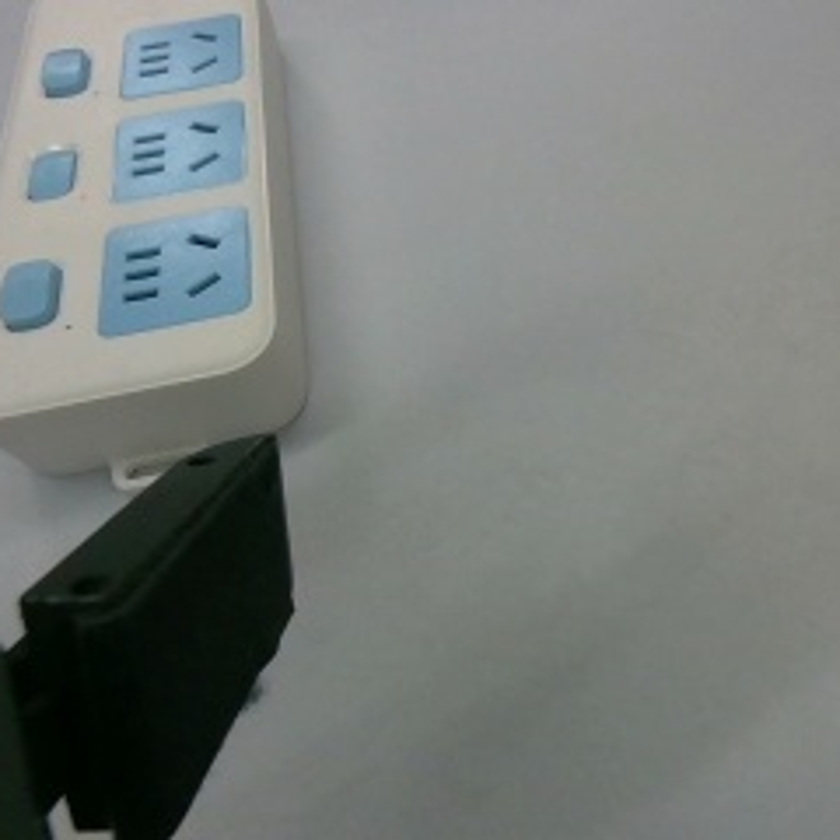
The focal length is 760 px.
Which direction must the blue switch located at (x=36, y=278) be moved, horizontally, to be centred in the photograph? Right.
Right or left? Which way must the white power strip be moved for it to appear horizontally centred in the photo? Right.
